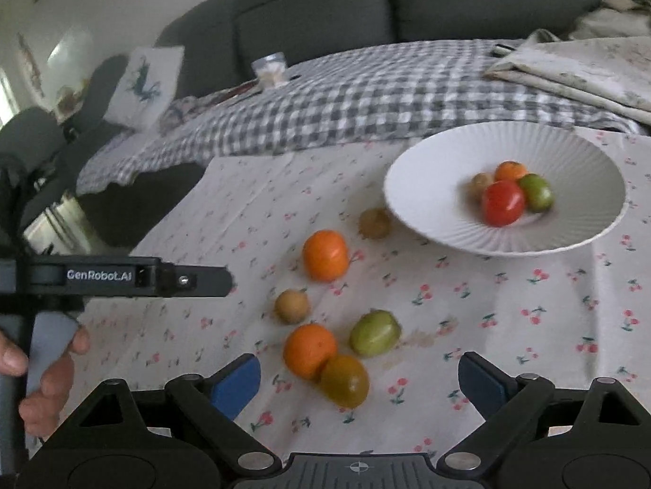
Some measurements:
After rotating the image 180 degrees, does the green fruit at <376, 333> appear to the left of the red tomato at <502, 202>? No.
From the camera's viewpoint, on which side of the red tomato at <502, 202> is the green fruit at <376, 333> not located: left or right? Right.
